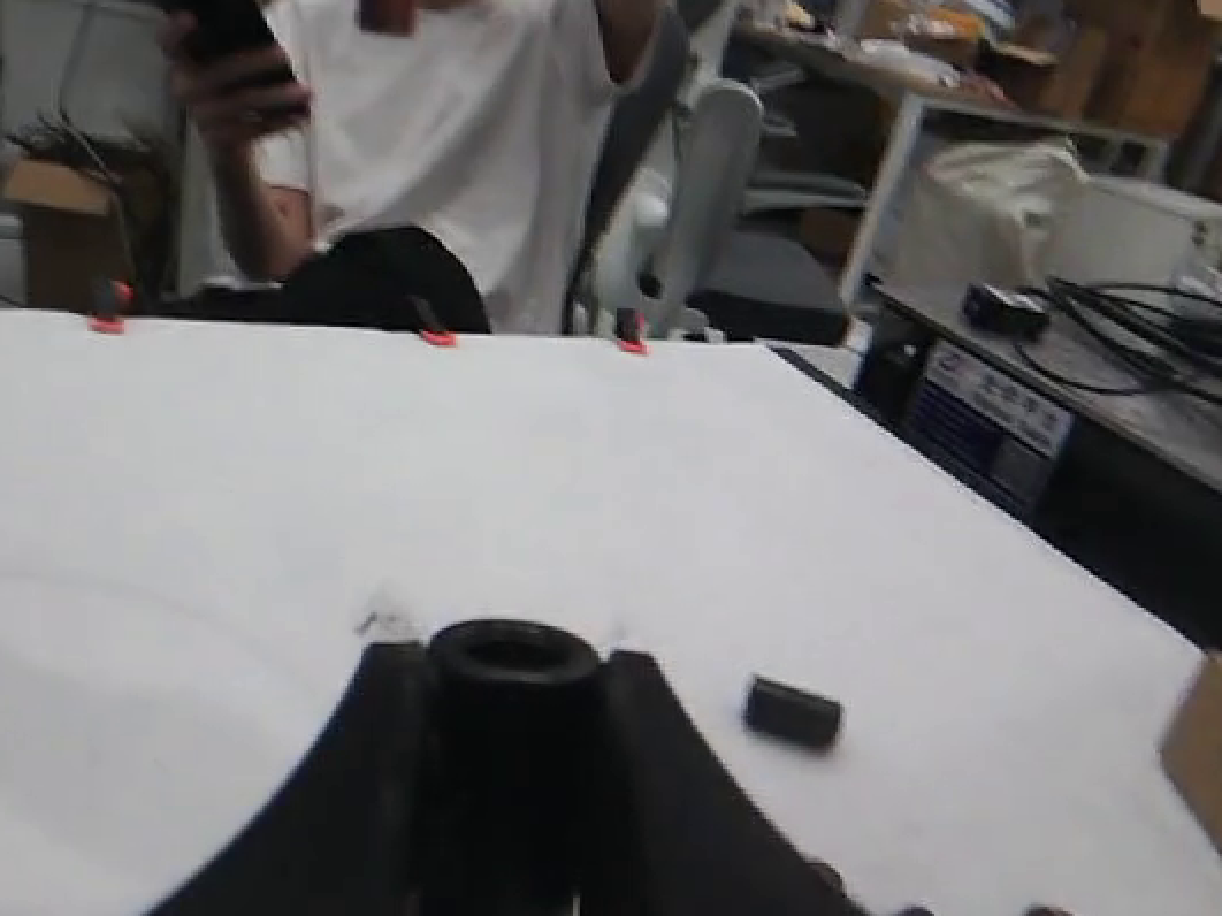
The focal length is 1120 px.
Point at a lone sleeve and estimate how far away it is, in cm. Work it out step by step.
Location: (792, 712)
Endpoints: (743, 700), (842, 732)
Span in the image = √((842 - 743)² + (732 - 700)²) = 104 px
True span ≈ 3.7 cm
Distance from the camera = focal length × true span / span in the image = 1120 × 3.7 / 104 = 39.8 cm
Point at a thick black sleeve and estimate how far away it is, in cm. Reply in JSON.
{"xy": [498, 850], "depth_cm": 10.5}
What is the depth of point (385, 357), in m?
0.676
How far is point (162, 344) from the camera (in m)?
0.629
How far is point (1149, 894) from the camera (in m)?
0.384
